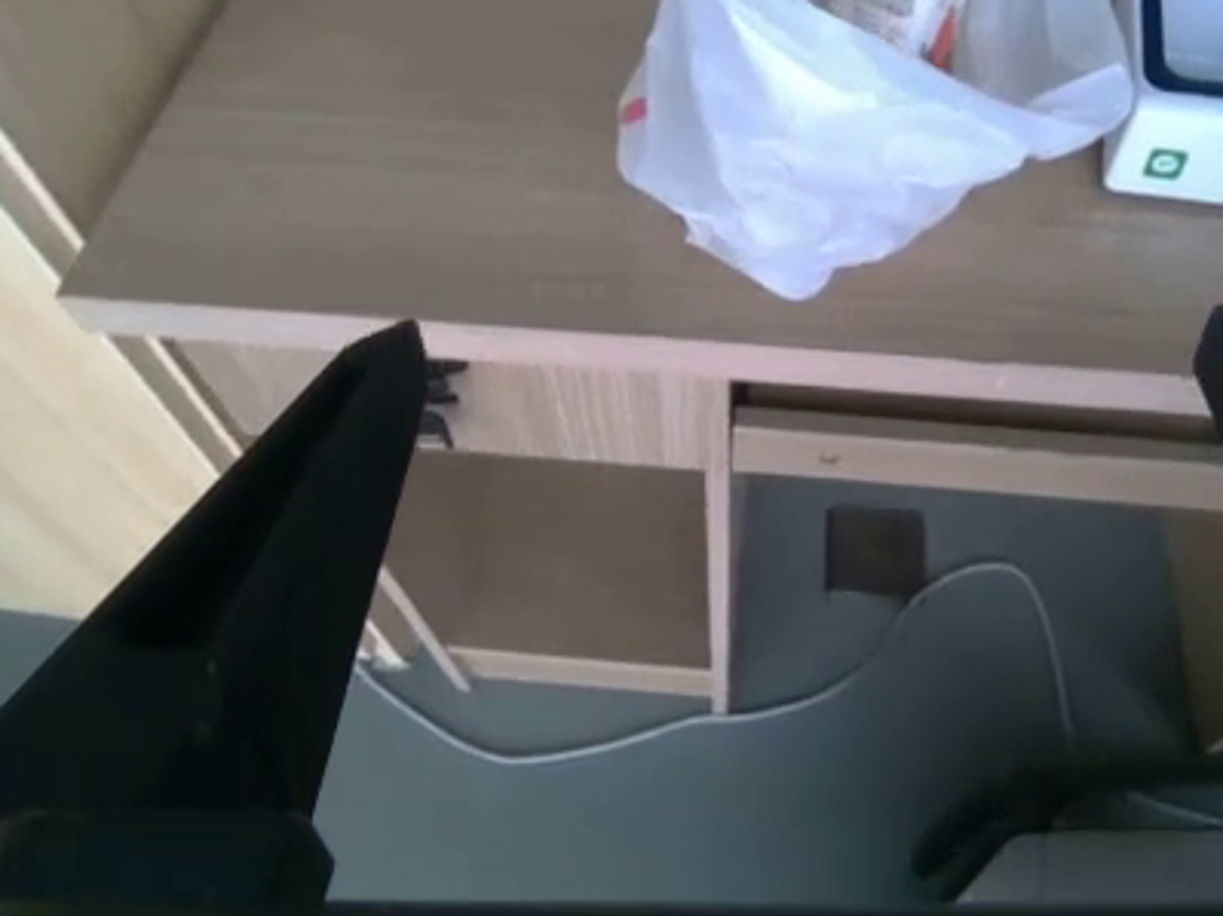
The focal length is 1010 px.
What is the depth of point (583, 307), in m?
0.446
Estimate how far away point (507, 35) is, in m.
0.553
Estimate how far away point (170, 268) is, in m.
0.459
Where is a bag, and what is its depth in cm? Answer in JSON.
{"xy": [813, 145], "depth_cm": 35.1}
